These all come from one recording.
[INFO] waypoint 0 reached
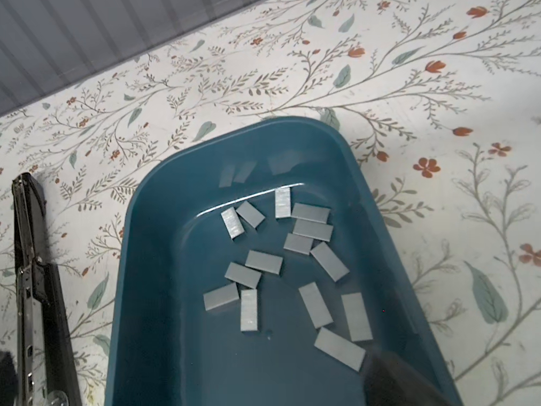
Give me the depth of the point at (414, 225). 27.8 cm.
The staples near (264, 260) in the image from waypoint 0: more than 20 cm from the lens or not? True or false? True.
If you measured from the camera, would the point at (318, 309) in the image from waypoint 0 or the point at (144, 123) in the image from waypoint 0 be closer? The point at (318, 309) in the image from waypoint 0.
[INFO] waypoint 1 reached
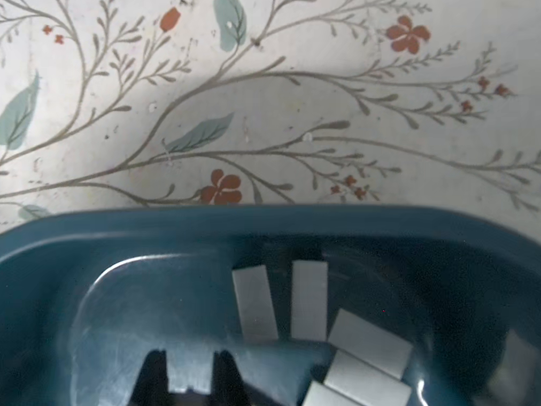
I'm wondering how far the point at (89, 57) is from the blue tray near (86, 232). 9.4 cm.
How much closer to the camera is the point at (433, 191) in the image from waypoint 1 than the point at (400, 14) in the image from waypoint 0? 25.1 cm.
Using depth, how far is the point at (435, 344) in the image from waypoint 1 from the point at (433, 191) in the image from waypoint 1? 5.0 cm.
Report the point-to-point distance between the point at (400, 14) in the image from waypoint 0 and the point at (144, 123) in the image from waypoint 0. 30.6 cm.
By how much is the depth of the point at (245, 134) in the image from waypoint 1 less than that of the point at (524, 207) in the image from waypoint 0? 12.8 cm.
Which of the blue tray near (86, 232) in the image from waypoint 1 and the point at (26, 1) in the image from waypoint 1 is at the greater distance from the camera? The point at (26, 1) in the image from waypoint 1.
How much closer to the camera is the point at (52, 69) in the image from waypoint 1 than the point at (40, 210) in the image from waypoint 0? 24.4 cm.
